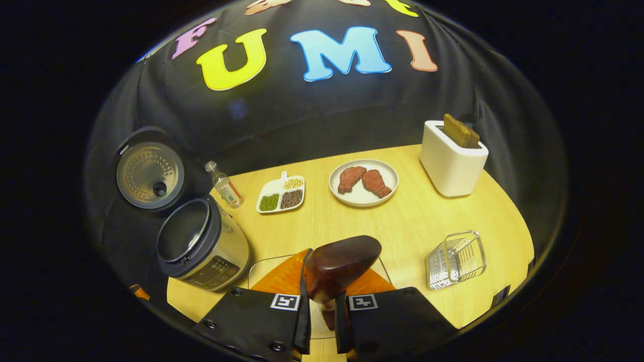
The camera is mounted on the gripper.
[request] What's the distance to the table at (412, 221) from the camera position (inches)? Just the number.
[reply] 13.2
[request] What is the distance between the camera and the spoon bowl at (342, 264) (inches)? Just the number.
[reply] 2.5
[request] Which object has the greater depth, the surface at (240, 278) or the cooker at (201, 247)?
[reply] surface at (240, 278)
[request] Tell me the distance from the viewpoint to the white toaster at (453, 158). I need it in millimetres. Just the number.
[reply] 272
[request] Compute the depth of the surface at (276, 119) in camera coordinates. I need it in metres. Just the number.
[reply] 0.576
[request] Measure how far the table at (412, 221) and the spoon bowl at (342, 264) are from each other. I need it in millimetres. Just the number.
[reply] 348
